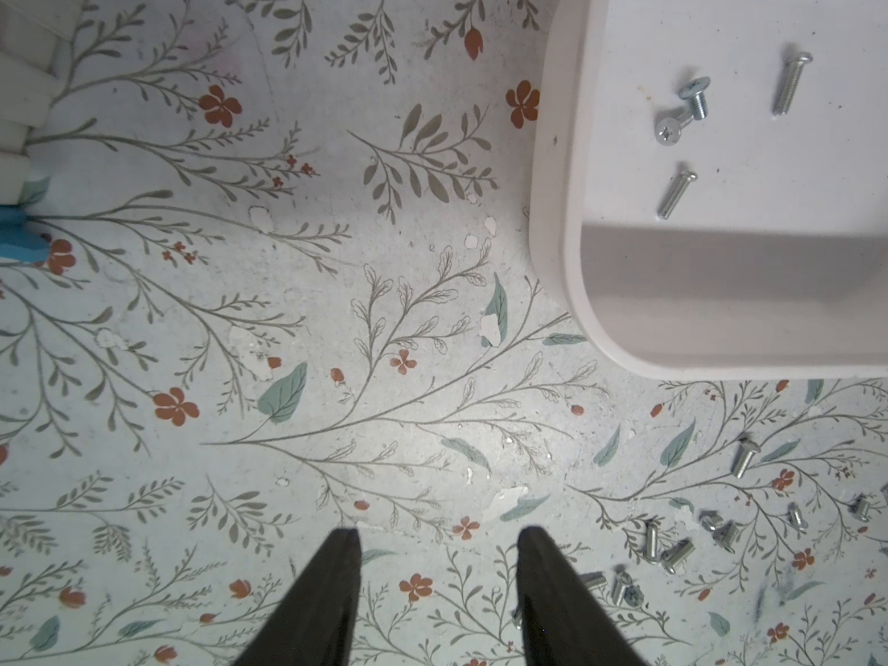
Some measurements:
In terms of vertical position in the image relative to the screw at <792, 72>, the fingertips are further down.
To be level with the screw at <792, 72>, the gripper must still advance 14.5 centimetres.
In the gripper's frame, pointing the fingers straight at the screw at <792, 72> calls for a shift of 15.8 centimetres right and 10.9 centimetres up.
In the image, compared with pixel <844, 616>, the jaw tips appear higher.
